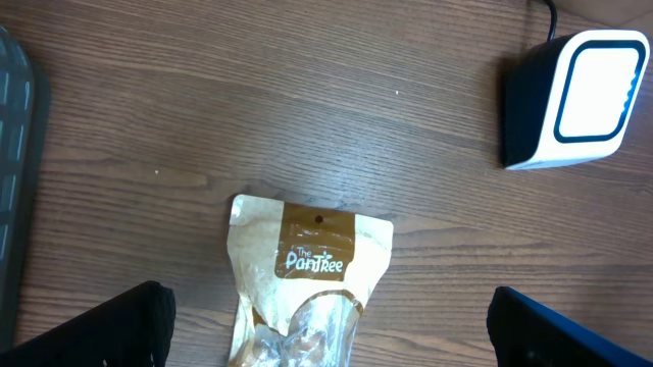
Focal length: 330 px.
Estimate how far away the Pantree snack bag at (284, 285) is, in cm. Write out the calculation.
Real size: about 12.6 cm
Edge pixels: (236, 280), (370, 294)
Size in the image = sqrt((370 - 236)^2 + (294 - 280)^2) = 135 px
Depth = focal length * real size / size in the image = 330 * 12.6 / 135 = 30.8 cm
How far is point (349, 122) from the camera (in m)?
0.33
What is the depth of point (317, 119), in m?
0.32
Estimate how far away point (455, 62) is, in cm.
34.2
